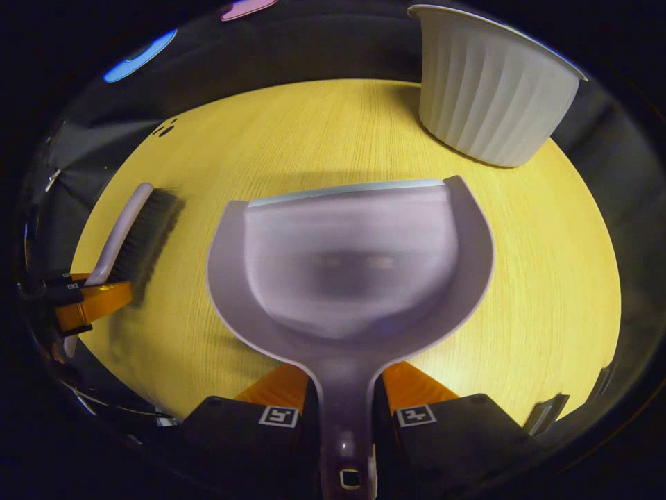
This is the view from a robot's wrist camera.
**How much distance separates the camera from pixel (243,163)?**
24.3 cm

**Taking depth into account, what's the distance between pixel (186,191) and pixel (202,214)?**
6.6 cm

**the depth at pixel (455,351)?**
14.2 cm

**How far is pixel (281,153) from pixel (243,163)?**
5.1 cm

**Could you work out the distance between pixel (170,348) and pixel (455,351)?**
27.5 cm

